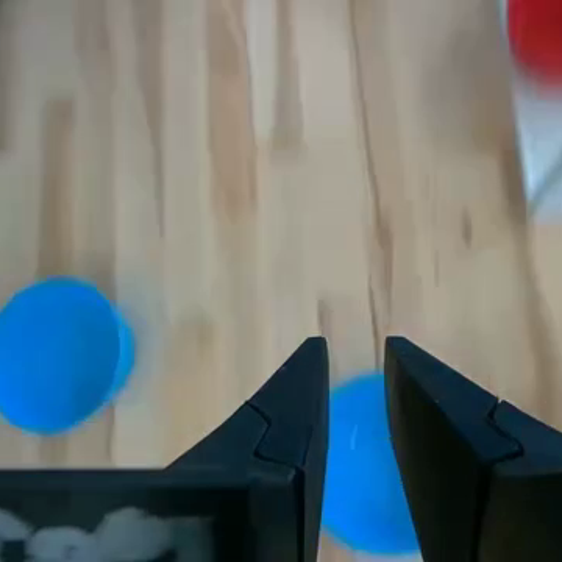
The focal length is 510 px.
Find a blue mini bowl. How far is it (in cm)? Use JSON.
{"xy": [60, 345], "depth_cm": 43.9}
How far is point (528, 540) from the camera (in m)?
0.054
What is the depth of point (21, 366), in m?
0.423
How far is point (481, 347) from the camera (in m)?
0.393
